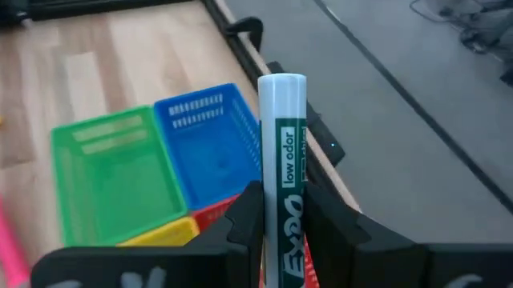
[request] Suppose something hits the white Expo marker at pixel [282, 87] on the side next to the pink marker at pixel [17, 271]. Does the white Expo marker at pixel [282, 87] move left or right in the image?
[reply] right
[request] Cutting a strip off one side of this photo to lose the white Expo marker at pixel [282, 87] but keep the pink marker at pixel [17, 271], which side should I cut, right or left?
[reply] right
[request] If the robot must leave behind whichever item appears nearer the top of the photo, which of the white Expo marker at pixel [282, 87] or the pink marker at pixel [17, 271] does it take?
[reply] the pink marker
